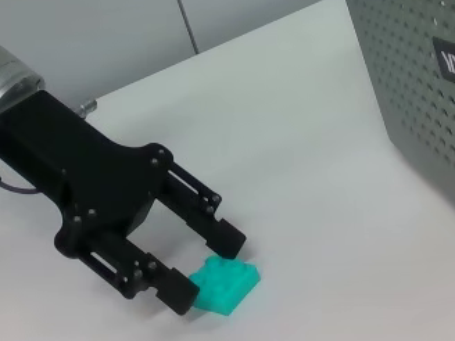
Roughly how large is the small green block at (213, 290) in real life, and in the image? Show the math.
Actual size ≈ 3.5 cm
Endpoints: (199, 307), (240, 261)
Size in the image = sqrt((240 - 199)^2 + (307 - 261)^2) = 62 px
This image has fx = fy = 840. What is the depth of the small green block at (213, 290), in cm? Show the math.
Distance from the camera = focal length * actual size / size in the image = 840 * 3.5 / 62 = 47.4 cm
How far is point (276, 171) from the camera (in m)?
0.57
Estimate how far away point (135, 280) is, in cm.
43.1
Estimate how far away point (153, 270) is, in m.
0.44
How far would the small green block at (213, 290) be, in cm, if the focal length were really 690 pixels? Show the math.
Distance from the camera = focal length * actual size / size in the image = 690 * 3.5 / 62 = 39.0 cm
